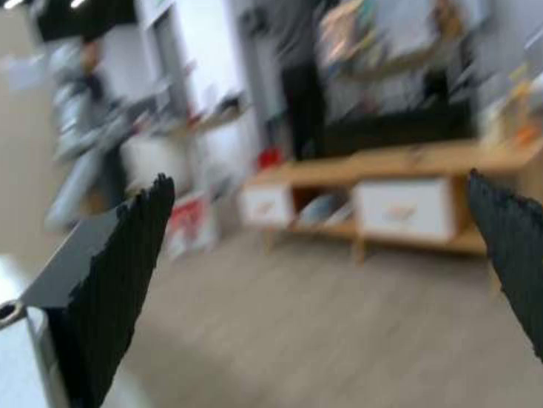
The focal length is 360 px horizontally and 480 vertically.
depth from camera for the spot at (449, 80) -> About 2.739 m.
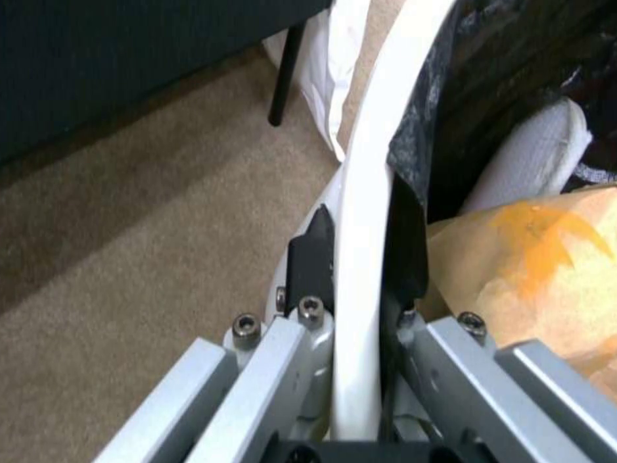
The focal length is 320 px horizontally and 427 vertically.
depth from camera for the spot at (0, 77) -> About 0.223 m.
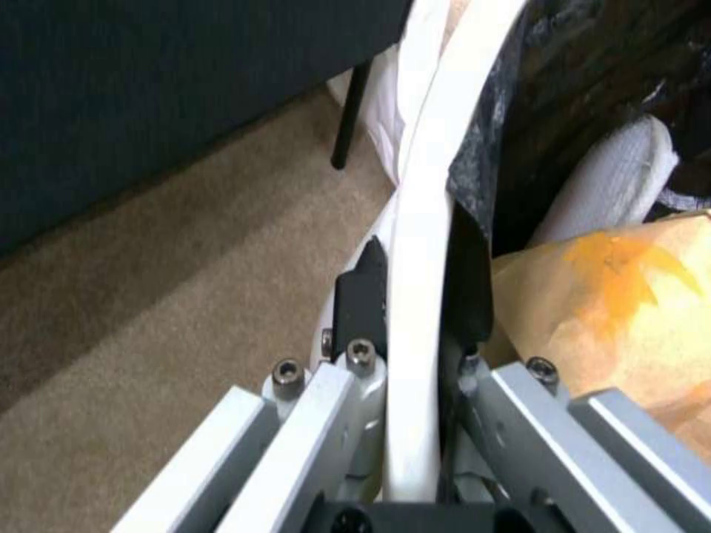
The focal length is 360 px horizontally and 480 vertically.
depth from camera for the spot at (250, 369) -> About 0.477 m.
